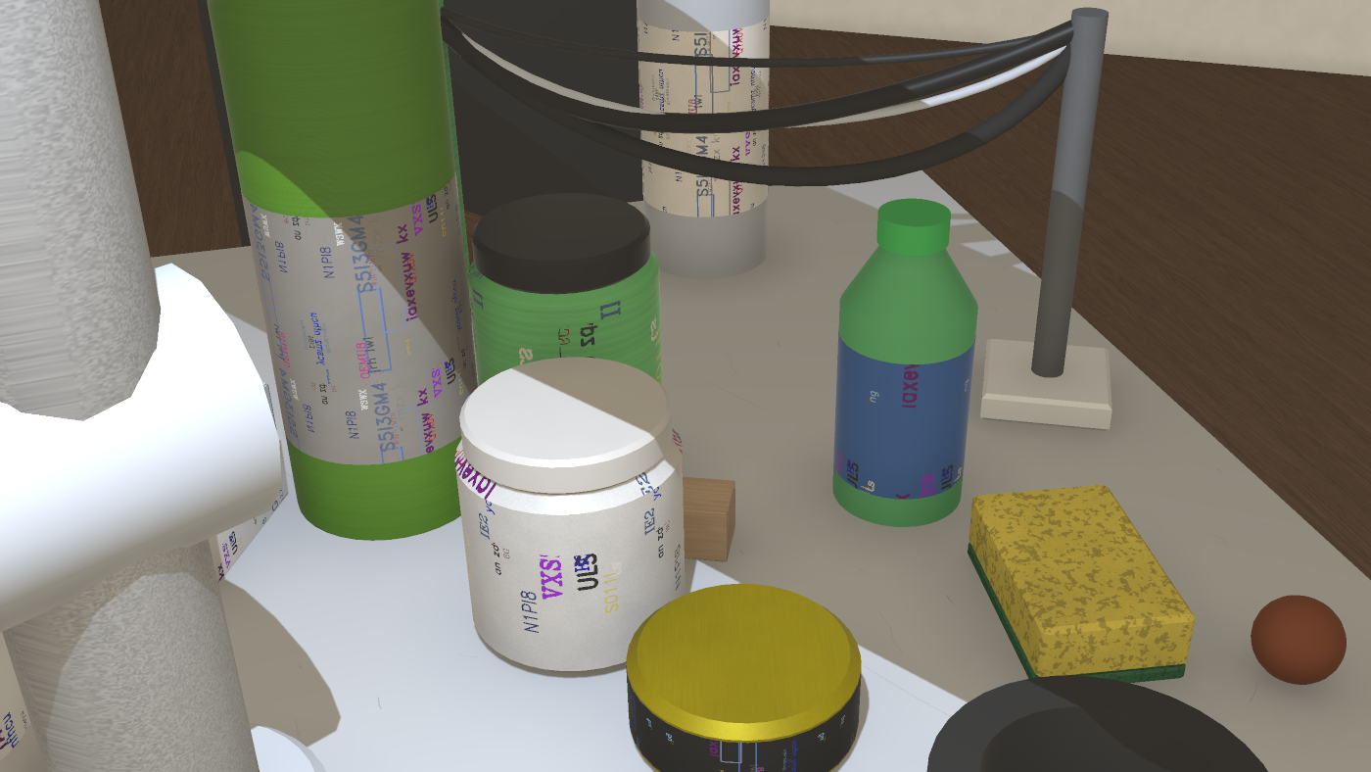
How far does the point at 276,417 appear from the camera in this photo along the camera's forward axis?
0.742m

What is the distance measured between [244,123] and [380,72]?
5.9cm

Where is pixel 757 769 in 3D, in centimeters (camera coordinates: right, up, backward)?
(2.5, -13.1, -49.7)

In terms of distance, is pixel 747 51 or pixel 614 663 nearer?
pixel 614 663

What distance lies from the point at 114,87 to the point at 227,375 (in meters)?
0.078

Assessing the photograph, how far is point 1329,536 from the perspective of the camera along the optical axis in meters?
1.764

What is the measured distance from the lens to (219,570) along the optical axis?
2.041ft

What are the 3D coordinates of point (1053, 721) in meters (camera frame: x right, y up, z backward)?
(0.121, -0.110, -0.480)

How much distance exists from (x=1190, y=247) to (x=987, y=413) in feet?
6.318

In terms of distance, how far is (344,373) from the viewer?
0.606 metres

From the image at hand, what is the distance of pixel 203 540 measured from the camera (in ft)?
1.314

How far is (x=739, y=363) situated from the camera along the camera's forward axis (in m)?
0.783

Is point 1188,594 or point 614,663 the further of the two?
point 1188,594

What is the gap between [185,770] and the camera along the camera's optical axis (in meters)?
0.419

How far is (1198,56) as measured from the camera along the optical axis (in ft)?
11.092

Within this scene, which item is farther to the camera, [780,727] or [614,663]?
[614,663]

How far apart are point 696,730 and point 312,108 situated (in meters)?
0.270
